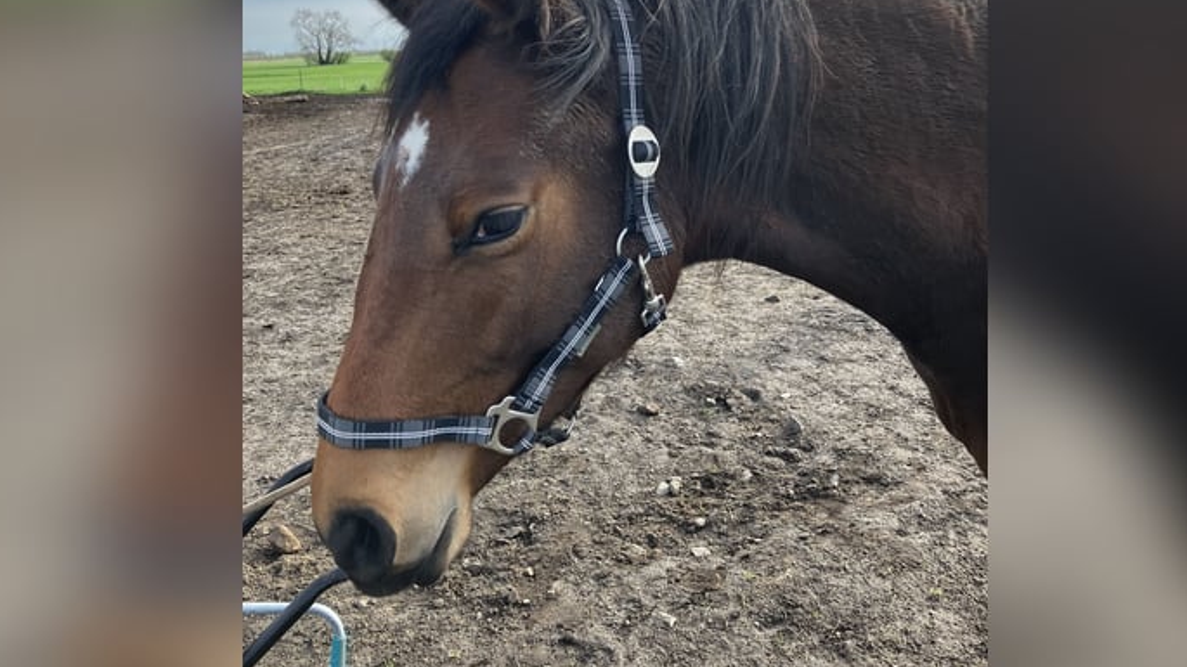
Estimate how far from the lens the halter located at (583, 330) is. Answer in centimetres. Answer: 91.5 centimetres.
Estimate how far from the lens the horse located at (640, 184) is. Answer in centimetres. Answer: 92.0 centimetres.
